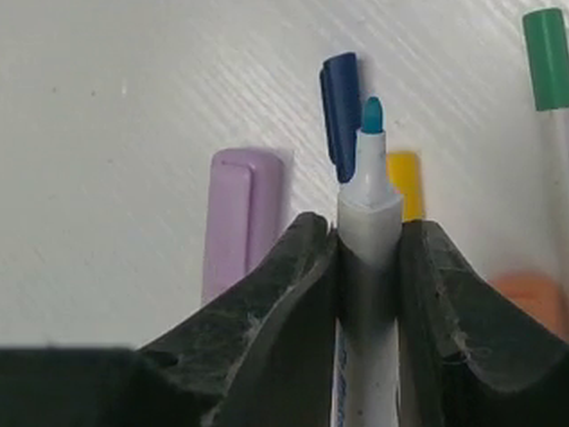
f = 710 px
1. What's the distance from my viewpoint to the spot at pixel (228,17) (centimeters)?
around 24.7 centimetres
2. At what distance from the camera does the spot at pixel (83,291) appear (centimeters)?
around 28.6 centimetres
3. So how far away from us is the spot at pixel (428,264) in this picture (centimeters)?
around 10.8 centimetres
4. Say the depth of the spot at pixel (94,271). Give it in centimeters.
around 28.3 centimetres
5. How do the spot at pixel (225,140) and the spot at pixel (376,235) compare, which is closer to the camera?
the spot at pixel (376,235)
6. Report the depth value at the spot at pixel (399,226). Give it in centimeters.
around 13.1 centimetres
